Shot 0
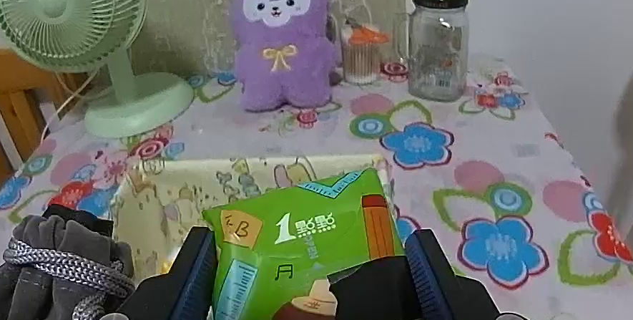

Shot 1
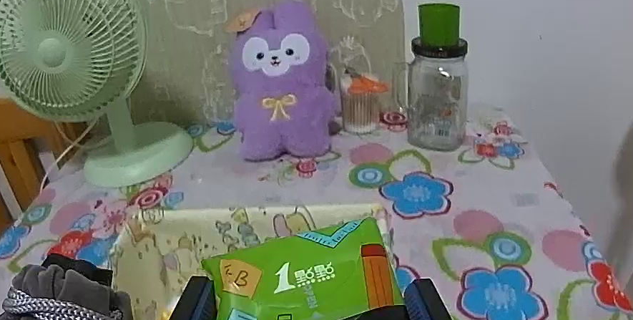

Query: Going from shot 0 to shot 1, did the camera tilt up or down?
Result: up
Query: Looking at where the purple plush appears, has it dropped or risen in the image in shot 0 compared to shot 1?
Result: risen
